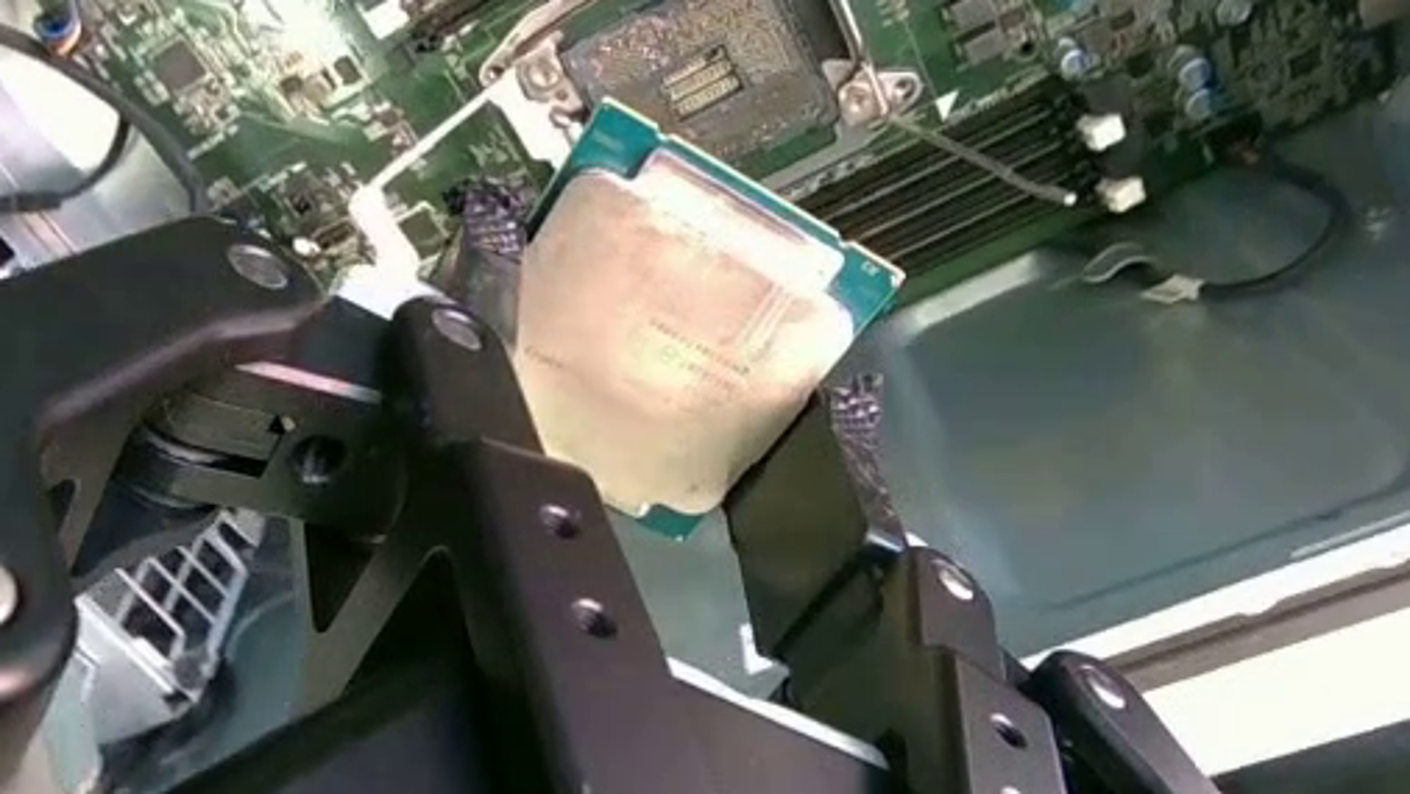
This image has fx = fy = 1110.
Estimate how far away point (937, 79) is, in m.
0.294
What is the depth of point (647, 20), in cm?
28.5
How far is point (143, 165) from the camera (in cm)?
32.9
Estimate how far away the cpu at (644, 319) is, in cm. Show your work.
True span ≈ 4.2 cm
Opposite edges: (528, 248), (795, 411)
Span in pixels = √((795 − 528)² + (411 − 248)²) = 313 px
Distance from the camera = focal length × true span ÷ span in pixels = 1110 × 4.2 ÷ 313 = 14.9 cm
